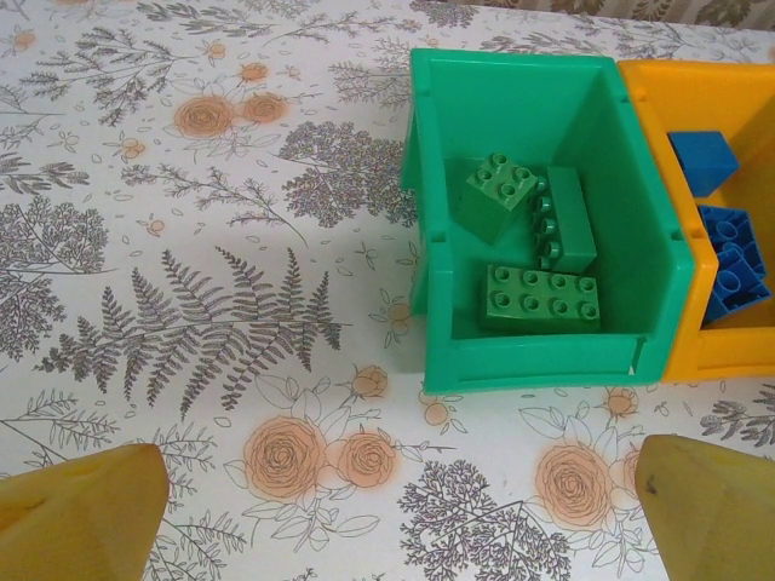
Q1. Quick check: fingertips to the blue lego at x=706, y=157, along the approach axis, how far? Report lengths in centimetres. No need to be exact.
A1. 24 centimetres

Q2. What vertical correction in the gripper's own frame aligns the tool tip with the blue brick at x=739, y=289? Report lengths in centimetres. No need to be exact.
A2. 4 centimetres down

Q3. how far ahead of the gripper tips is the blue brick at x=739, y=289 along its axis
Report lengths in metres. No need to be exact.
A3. 0.16 metres

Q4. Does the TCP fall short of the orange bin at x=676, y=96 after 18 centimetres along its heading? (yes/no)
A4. yes

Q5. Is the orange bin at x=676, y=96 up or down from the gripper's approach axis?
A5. up

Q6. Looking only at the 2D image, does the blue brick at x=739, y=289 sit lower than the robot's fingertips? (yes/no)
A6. no

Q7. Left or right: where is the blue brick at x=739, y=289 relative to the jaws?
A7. right

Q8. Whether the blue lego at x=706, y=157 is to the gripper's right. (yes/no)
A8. yes

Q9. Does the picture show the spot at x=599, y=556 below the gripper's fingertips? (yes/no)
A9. yes

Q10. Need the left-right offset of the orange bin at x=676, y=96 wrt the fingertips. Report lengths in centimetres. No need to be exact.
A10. 17 centimetres right

